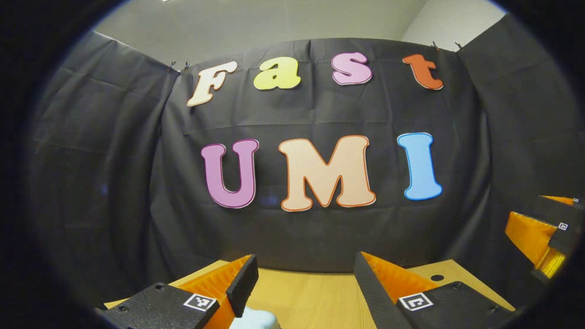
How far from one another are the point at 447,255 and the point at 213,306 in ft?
2.777

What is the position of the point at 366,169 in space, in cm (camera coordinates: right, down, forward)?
(25.4, 1.9, 61.2)

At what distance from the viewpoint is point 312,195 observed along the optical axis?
640 mm

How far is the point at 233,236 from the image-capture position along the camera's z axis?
70.4 cm

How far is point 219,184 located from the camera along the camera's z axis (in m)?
0.721

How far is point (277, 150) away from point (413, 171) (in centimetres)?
50.4

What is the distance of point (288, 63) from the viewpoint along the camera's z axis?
0.720 meters

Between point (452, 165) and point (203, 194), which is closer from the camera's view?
point (452, 165)

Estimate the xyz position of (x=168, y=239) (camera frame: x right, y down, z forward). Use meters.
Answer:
(-0.658, 0.423, 0.759)

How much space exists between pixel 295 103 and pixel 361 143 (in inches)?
11.87

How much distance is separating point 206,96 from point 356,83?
0.672 metres

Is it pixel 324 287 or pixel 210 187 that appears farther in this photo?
pixel 210 187

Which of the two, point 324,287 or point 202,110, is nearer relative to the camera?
point 324,287

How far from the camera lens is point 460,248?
45.3 cm

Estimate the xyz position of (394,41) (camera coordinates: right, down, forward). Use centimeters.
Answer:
(47.5, -70.4, 63.9)

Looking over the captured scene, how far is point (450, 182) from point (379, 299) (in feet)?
2.396

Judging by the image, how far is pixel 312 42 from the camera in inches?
27.90

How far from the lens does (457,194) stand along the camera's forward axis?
0.528 metres

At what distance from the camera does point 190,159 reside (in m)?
0.767

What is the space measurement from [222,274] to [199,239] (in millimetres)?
817

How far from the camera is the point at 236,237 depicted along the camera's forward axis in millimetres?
700
